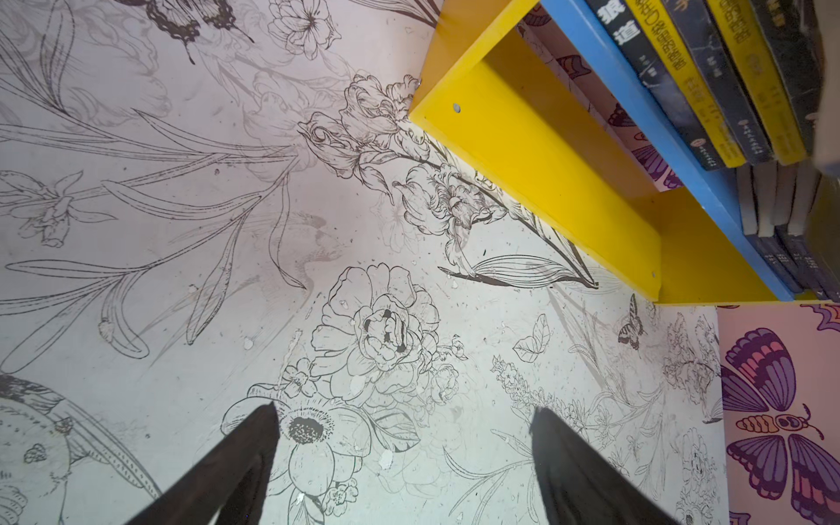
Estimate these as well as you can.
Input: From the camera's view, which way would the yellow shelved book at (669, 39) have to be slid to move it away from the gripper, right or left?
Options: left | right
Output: right
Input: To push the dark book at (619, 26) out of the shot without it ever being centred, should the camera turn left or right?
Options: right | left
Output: left
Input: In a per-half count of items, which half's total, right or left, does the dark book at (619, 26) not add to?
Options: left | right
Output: left
